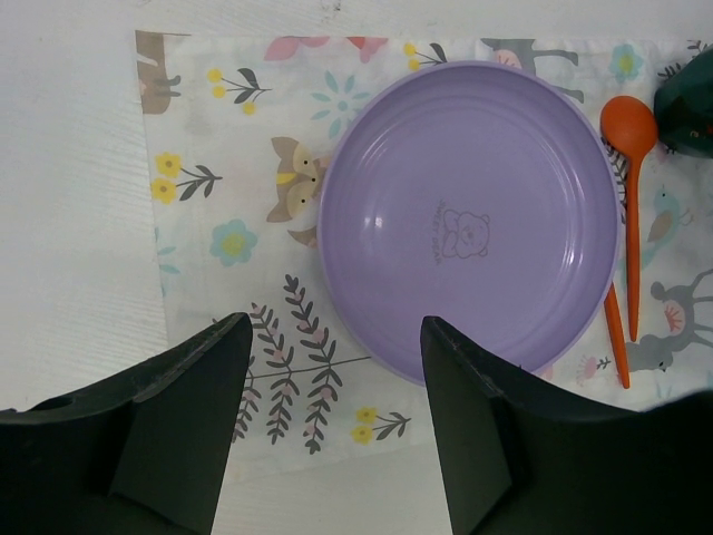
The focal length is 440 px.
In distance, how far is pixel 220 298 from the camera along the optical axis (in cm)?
25.3

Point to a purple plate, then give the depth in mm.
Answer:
(474, 217), 281 mm

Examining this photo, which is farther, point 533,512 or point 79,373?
point 79,373

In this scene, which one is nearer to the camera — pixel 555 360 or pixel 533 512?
pixel 533 512

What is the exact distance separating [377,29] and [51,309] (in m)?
0.247

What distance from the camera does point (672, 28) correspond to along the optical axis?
306 millimetres

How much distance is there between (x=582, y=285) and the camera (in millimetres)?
290

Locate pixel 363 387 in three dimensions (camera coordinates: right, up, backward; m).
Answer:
(0.008, -0.071, -0.275)

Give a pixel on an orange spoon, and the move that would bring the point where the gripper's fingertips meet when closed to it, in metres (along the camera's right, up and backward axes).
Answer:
[630, 213], offset (0.202, 0.060, -0.154)

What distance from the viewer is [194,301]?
0.822ft

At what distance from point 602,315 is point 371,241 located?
0.180 m

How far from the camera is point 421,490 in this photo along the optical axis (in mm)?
293

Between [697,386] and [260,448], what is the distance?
33.5 centimetres

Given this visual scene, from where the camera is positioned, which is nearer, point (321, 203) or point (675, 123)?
point (321, 203)

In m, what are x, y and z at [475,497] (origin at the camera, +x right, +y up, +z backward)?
(0.025, -0.046, -0.088)

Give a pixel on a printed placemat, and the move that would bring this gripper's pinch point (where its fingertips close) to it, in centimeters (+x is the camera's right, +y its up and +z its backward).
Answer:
(224, 190), offset (-6.7, 6.5, -9.9)

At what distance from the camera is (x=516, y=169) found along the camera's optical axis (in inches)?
11.18

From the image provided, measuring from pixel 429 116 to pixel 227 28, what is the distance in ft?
0.417

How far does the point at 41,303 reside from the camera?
0.235 metres

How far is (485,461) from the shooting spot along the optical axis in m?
0.082
